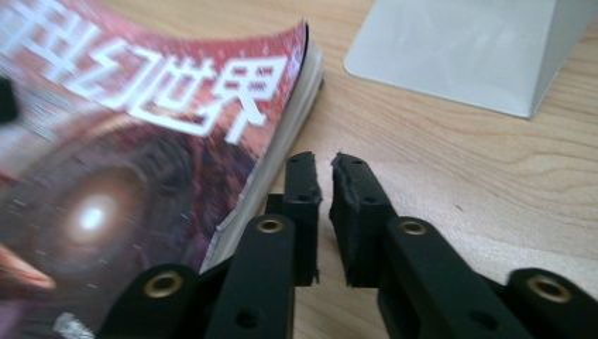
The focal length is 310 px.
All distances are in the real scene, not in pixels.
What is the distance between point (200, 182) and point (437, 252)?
0.093 meters

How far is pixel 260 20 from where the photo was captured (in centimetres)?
17.6

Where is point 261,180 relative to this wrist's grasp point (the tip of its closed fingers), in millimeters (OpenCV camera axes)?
(-24, -2, 11)

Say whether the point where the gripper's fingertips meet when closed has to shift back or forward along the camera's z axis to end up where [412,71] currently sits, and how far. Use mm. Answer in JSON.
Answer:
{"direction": "forward", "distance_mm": 32}

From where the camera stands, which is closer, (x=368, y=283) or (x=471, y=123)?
(x=368, y=283)

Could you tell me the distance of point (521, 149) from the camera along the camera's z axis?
12.0cm

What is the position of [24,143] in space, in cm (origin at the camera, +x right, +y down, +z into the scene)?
(-13.5, -1.3, 15.0)

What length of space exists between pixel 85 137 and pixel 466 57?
0.185 meters

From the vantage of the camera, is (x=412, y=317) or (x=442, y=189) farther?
(x=442, y=189)

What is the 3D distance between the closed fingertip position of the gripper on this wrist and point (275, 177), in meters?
0.026

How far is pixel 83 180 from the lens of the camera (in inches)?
5.33

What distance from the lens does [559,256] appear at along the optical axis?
0.102 metres

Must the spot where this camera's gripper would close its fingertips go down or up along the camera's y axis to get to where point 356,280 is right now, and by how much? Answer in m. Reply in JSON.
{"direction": "down", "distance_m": 0.022}

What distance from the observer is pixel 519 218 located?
109 millimetres

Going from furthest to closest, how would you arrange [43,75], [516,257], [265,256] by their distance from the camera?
[43,75]
[516,257]
[265,256]

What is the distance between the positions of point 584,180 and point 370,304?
91mm

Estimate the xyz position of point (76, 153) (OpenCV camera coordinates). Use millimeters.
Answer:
(-104, -7, 143)

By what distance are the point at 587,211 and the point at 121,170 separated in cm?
18.2

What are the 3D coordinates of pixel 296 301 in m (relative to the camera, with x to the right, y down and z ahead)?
(-0.001, 0.046, 0.107)

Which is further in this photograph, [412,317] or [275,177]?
[275,177]

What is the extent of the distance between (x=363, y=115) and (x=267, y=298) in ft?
0.341

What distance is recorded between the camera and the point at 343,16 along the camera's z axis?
0.168 m

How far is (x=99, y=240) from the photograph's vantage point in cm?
12.2

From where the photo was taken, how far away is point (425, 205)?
0.380ft

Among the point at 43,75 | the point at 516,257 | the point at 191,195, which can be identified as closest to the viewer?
the point at 516,257

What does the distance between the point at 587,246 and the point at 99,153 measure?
19.5cm

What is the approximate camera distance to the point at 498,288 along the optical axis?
2.39 inches
